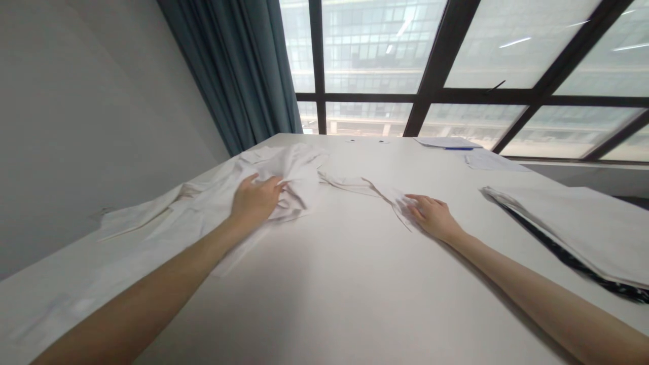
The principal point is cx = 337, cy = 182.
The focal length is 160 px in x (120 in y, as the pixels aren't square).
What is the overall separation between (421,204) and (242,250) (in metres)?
0.382

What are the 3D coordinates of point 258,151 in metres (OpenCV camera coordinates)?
(-0.293, -0.153, 0.589)

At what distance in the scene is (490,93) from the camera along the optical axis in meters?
1.184

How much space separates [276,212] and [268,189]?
0.078 meters

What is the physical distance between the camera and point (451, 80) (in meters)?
1.133

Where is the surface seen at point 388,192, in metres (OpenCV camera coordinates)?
(0.149, 0.039, 0.460)

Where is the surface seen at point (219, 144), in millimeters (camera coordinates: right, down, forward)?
(-973, -413, 1306)

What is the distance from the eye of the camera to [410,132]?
54.70 inches

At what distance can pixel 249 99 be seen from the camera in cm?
115.0

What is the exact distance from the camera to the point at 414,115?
1308 millimetres

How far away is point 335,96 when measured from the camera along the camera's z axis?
1.282 metres

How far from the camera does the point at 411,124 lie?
53.38 inches

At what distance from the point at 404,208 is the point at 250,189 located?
348mm

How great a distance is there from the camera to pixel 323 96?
1.243 meters

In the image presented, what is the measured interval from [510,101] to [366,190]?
64.82 inches

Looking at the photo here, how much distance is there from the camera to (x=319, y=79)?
3.888 ft
